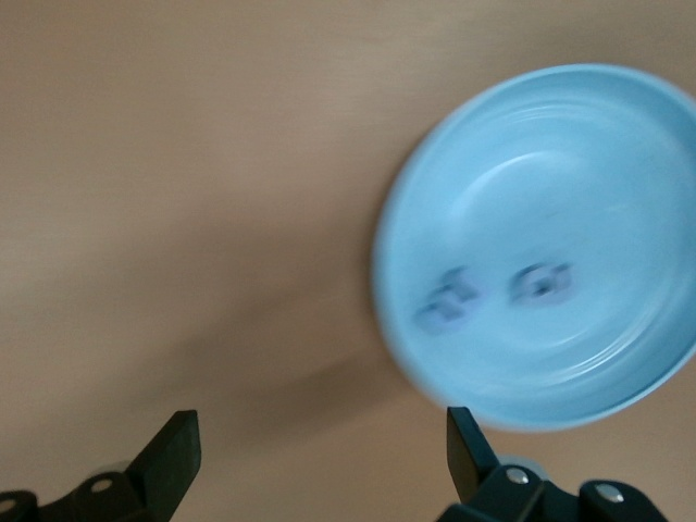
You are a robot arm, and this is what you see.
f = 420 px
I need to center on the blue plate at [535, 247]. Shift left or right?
I'm going with right.
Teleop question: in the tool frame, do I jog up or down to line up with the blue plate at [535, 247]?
Move the gripper up.
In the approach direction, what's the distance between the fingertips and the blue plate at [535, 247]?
8.6 cm from the fingertips.
